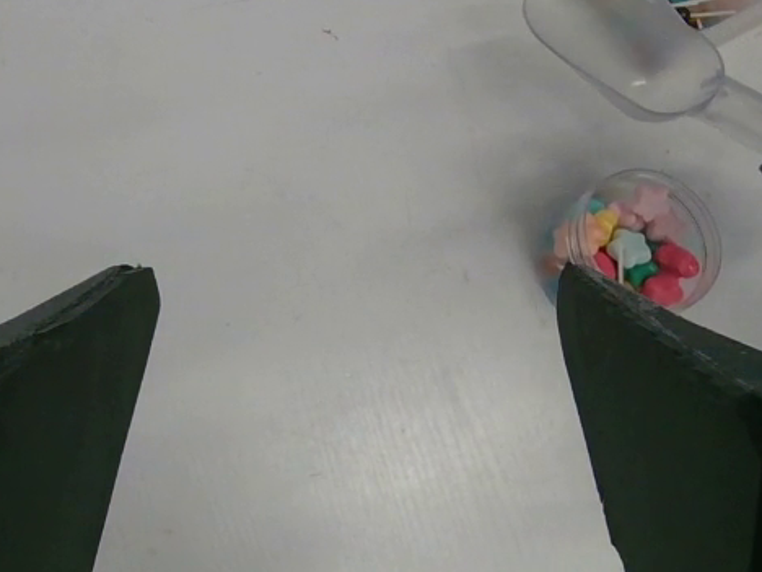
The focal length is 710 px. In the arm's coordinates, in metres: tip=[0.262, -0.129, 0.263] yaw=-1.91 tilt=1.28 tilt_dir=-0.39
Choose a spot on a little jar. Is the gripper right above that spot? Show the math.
Little jar: at (635, 232)
Spot straight below the gripper: (267, 406)
Error right in the image ≈ 0.200 m
Error up in the image ≈ 0.096 m
Image right, in the arm's axes = (cos(yaw), sin(yaw)) = (cos(-1.91), sin(-1.91)) = (-0.333, -0.943)
Image up, in the arm's axes = (-sin(yaw), cos(yaw)) = (0.943, -0.333)
Move = error right * image right + error up * image up = 0.200 * (-0.333, -0.943) + 0.096 * (0.943, -0.333) = (0.024, -0.221) m
Target = tip + move = (0.262, -0.129) + (0.024, -0.221) = (0.286, -0.350) m
Distance to move = sqrt(0.024^2 + (-0.221)^2) = 0.222 m
Lined up (within 0.02 m)? 0.222 >= 0.02, so no
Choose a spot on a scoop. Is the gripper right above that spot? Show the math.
Scoop: at (630, 48)
Spot straight below the gripper: (267, 406)
Error right in the image ≈ 0.241 m
Error up in the image ≈ 0.249 m
Image right, in the arm's axes = (cos(yaw), sin(yaw)) = (cos(-1.91), sin(-1.91)) = (-0.333, -0.943)
Image up, in the arm's axes = (-sin(yaw), cos(yaw)) = (0.943, -0.333)
Move = error right * image right + error up * image up = 0.241 * (-0.333, -0.943) + 0.249 * (0.943, -0.333) = (0.155, -0.310) m
Target = tip + move = (0.262, -0.129) + (0.155, -0.310) = (0.417, -0.439) m
Distance to move = sqrt(0.155^2 + (-0.310)^2) = 0.347 m
Lined up (within 0.02 m)? 0.347 >= 0.02, so no
